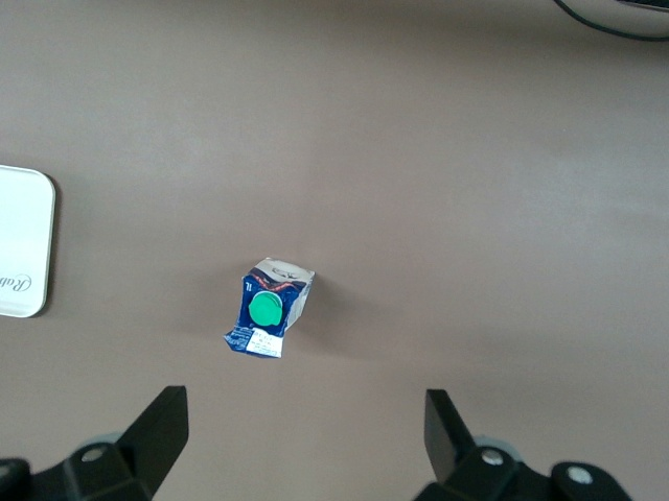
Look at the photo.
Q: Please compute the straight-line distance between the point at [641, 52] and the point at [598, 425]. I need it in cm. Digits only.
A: 54.3
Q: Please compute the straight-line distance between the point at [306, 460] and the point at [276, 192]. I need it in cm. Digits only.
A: 40.9
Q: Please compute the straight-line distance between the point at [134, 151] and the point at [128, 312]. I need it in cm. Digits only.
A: 23.9
